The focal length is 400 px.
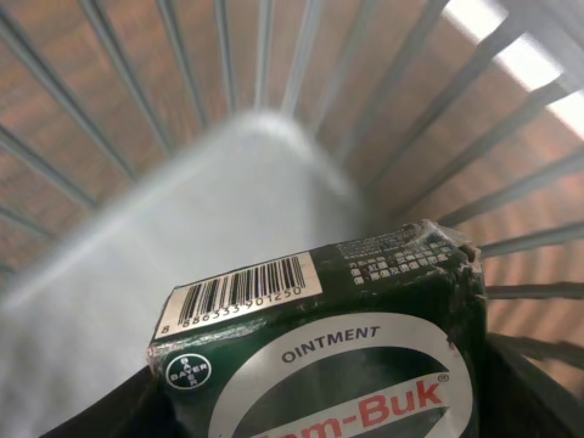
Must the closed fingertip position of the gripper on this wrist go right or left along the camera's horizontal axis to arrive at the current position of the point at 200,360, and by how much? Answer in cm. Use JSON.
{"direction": "left", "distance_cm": 2.5}

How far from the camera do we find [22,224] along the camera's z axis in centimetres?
27.5

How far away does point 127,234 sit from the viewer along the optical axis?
0.336 m

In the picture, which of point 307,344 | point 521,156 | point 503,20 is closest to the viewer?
point 307,344

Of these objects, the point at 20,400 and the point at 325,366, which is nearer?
the point at 325,366

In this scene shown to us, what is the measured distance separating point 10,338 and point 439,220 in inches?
13.10

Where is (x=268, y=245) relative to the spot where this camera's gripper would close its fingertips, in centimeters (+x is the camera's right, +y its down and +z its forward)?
(-2.9, -1.1, 25.3)

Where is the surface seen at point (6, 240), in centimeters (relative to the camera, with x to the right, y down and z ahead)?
(-18.5, 1.4, 27.6)

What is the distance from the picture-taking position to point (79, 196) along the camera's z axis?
29.5 cm

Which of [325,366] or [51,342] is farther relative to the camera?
[51,342]

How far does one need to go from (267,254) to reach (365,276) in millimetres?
274

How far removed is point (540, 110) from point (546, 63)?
2.4cm

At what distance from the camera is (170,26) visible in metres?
0.234

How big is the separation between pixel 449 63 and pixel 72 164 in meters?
0.236

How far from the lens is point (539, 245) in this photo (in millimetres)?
213

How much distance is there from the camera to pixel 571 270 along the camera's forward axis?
0.629 ft

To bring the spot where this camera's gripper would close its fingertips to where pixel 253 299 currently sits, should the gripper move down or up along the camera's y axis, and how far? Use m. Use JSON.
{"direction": "up", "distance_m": 0.018}

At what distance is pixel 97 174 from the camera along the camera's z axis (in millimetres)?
290

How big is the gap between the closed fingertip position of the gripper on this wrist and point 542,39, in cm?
16.5

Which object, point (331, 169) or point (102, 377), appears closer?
point (102, 377)

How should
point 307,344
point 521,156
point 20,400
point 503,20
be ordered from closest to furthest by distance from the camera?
1. point 307,344
2. point 503,20
3. point 521,156
4. point 20,400

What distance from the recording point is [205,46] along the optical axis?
0.868 ft

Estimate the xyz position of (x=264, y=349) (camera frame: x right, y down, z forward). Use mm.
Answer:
(-5, 24, 72)

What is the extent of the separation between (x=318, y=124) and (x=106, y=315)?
23.1cm

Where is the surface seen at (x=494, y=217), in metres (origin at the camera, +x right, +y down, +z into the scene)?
(0.131, -0.001, 0.244)

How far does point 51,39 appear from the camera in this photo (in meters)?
0.192

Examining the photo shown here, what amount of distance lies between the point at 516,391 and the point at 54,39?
0.741 ft
